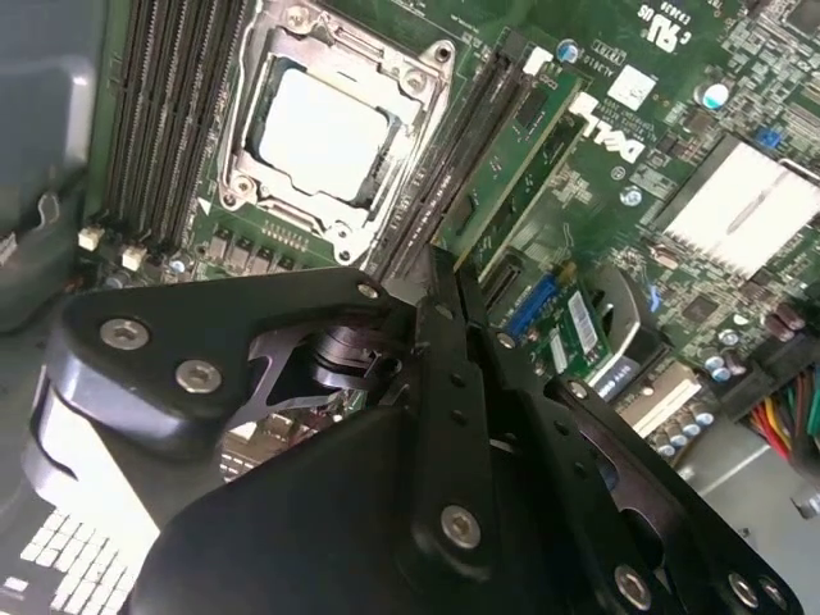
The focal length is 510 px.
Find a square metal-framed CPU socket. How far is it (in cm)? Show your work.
Position in the image: (337, 114)
Edge pixels: (301, 230), (356, 26)
Apparent span = √((356 - 301)² + (230 - 26)²) = 211 px
Actual span ≈ 8.4 cm
Distance from the camera = focal length · actual span / apparent span = 510 · 8.4 / 211 = 20.3 cm
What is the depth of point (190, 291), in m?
0.089
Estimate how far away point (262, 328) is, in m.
0.091
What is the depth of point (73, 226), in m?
0.236
